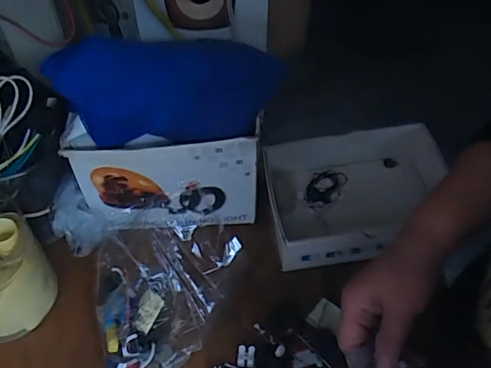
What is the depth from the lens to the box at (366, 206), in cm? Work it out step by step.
Edges: (268, 198), (447, 171)
Actual size across the view: about 21.2 cm
Size in pixels = sqrt((447 - 268)^2 + (198 - 171)^2) = 181 px
Focal length: about 480 px
Depth = focal length * actual size / size in pixels = 480 * 21.2 / 181 = 56.2 cm
